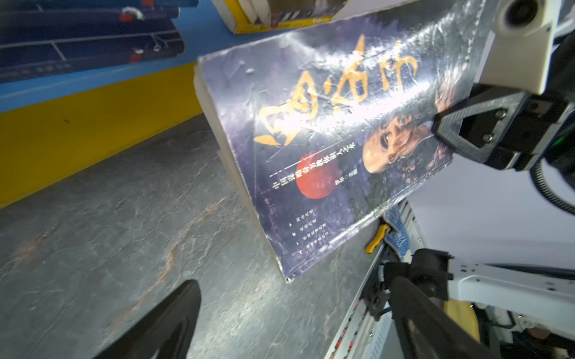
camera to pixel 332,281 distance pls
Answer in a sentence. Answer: The distance between the camera and pixel 332,281 comes out to 39.7 centimeters.
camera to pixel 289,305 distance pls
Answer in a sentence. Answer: The distance between the camera and pixel 289,305 comes out to 32.7 centimeters.
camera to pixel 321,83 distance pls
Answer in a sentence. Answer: The distance between the camera and pixel 321,83 comes out to 12.0 centimeters.
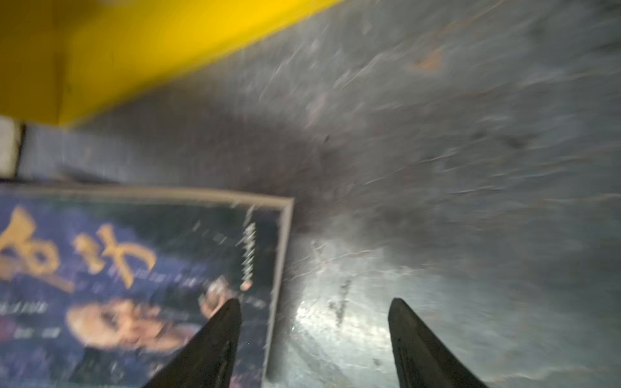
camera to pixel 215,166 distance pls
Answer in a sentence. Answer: The distance between the camera and pixel 215,166 comes out to 19.7 centimeters.
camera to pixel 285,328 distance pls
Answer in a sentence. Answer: The distance between the camera and pixel 285,328 comes out to 16.8 centimeters.
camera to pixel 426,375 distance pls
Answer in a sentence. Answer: The distance between the camera and pixel 426,375 comes out to 6.5 centimeters.
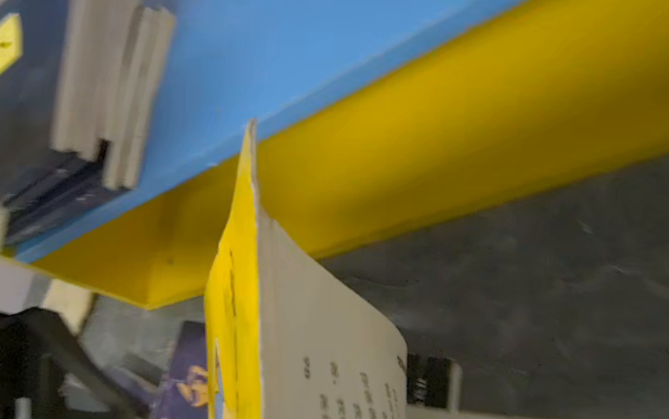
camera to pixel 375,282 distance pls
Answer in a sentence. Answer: The distance between the camera and pixel 375,282 comes out to 37.0 centimeters.
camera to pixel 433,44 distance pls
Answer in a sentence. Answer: The distance between the camera and pixel 433,44 comes out to 22.3 centimeters.
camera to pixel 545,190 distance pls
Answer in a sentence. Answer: The distance between the camera and pixel 545,190 comes out to 32.0 centimeters.
